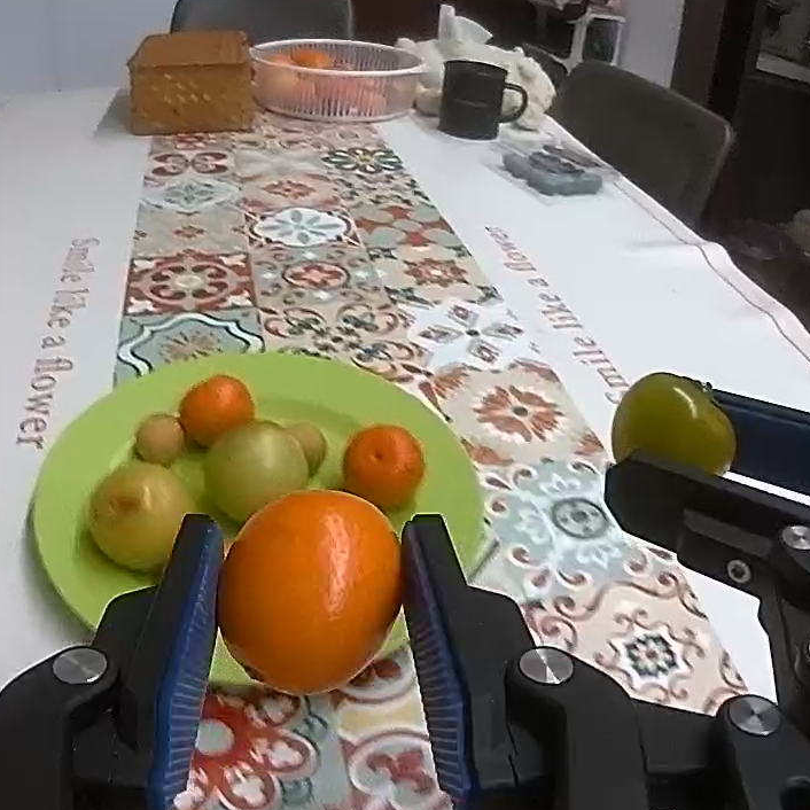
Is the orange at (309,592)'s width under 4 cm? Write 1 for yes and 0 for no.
1
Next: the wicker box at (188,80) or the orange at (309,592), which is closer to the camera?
The orange
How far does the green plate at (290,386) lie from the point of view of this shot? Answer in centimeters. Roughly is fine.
42 cm
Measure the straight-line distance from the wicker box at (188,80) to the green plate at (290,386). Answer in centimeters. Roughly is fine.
57 cm
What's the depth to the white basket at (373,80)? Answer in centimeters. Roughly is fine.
91 cm
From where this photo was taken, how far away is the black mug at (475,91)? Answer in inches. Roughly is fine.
34 in
